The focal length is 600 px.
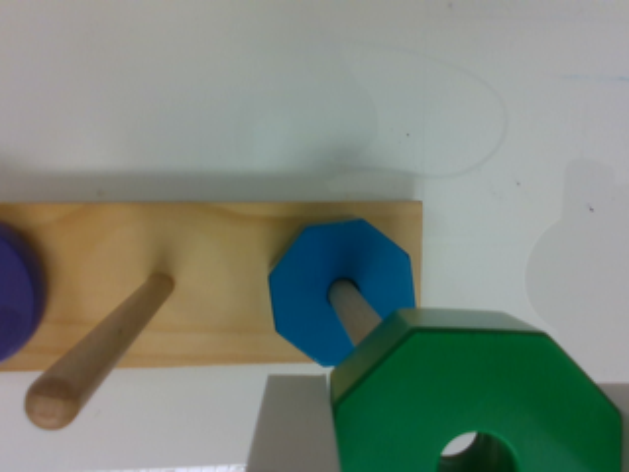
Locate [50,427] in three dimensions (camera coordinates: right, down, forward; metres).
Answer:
(-0.065, 0.047, 0.150)

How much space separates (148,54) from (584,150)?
24.1 cm

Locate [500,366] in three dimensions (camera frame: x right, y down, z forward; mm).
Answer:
(32, 23, 107)

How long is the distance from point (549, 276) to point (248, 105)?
0.631 feet

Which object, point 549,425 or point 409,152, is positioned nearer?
point 549,425

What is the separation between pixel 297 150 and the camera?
0.325 meters

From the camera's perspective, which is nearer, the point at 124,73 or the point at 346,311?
the point at 346,311

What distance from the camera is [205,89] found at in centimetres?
31.8

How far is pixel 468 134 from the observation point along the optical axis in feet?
1.084

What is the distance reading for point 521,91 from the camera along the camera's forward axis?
0.330 m

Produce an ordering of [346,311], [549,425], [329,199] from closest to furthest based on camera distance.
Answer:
[549,425], [346,311], [329,199]

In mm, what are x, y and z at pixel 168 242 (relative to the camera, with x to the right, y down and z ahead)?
(-76, 4, 309)

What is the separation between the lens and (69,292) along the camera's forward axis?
1.013 ft

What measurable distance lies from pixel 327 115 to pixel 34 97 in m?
0.151

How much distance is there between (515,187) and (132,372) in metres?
0.234

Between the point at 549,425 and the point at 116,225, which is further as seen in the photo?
the point at 116,225

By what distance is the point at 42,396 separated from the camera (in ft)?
0.490

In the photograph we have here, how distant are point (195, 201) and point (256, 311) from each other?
0.222 ft

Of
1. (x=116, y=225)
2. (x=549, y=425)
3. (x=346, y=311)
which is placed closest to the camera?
(x=549, y=425)

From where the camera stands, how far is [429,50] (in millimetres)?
324

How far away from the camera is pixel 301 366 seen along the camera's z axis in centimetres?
33.5

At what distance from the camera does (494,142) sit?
1.088 feet

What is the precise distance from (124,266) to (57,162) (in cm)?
6.6
